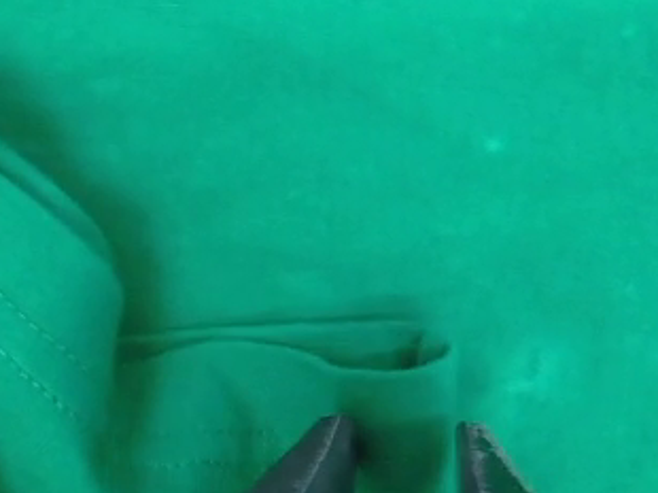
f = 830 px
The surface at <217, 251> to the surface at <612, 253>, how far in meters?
0.079 m
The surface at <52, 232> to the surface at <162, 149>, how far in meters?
0.024 m
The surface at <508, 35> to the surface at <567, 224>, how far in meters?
0.039 m
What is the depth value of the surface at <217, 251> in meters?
0.162 m
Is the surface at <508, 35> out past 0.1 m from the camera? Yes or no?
yes
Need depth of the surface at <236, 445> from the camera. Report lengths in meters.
0.166 m
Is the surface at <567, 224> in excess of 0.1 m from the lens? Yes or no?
yes
